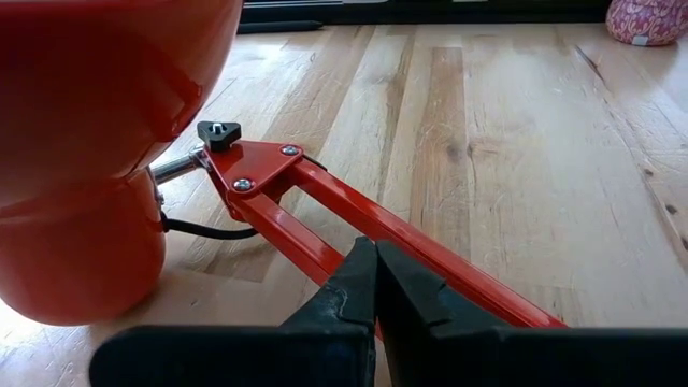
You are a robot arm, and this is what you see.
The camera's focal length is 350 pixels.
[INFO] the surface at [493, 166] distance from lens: 19.1 centimetres.
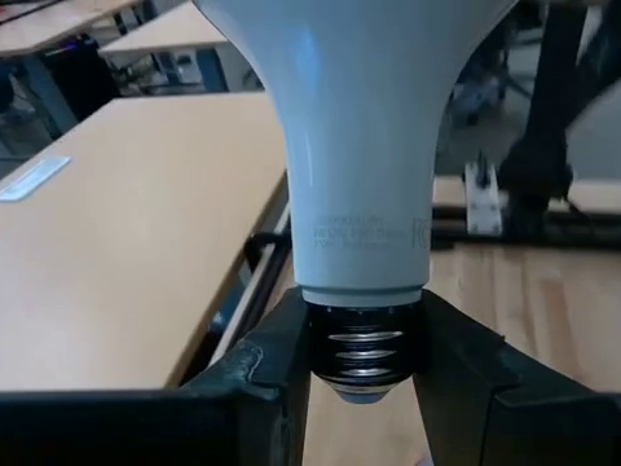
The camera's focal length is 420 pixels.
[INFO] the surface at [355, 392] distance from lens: 9.4 centimetres.
